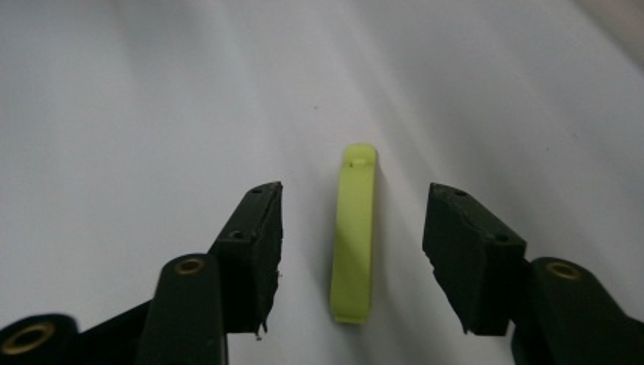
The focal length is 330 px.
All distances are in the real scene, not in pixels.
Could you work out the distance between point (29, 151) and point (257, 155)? 4.7 inches.
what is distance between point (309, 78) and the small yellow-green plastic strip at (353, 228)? 3.0 inches.
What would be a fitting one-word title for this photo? Gripper
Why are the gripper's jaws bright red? The gripper's jaws are actually black, not bright red.
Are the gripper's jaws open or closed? Open, with a gap between them
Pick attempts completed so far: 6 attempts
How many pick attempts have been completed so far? 6 attempts
